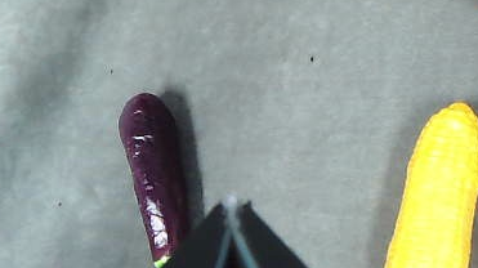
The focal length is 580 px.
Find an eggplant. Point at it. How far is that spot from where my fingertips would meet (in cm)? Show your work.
Where the fingertips would meet: pixel (236, 216), depth ≈ 13.4 cm
Eggplant: pixel (147, 128), depth ≈ 46.8 cm
Ahead = object depth - fingertip depth = 46.8 - 13.4 = 33.4 cm
Right of the fingertips ≈ -7.2 cm
Down from the fingertips ≈ -0.6 cm
Total distance = sqrt(ahead^2 + right^2 + down^2) = sqrt(33.4^2 + (-7.2)^2 + (-0.6)^2) = 34.2 cm
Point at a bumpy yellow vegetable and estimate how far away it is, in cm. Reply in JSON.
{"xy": [428, 254], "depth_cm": 32.1}
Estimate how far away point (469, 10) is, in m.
0.40
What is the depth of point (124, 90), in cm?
54.9
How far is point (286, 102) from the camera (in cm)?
45.2
